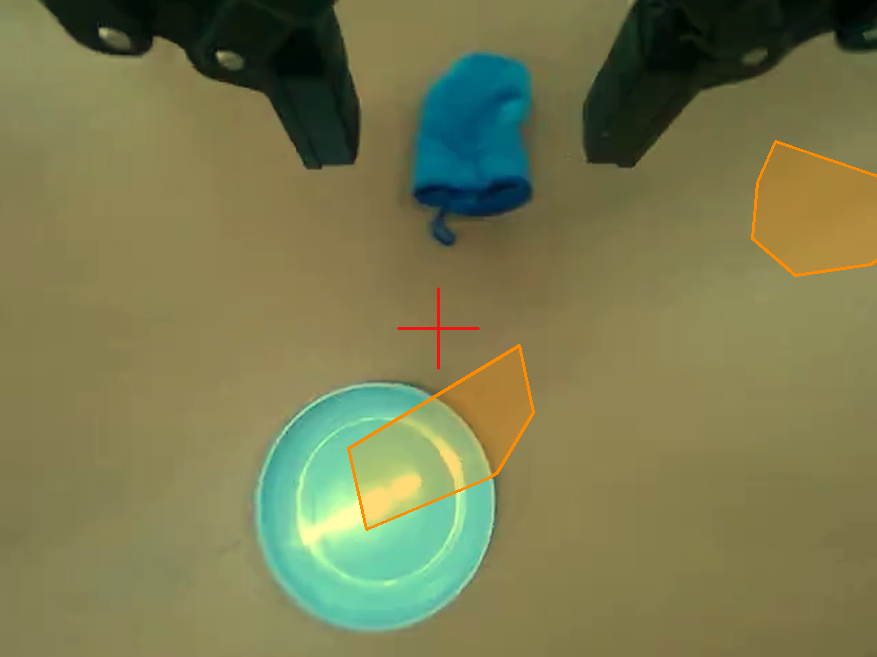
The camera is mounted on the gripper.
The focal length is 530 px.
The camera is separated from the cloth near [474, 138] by 49.6 centimeters.
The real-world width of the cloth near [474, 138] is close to 10.6 centimeters.
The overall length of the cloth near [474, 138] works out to 16.7 centimeters.
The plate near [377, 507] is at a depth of 45.2 centimeters.
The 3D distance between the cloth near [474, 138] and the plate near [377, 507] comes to 34.4 centimeters.
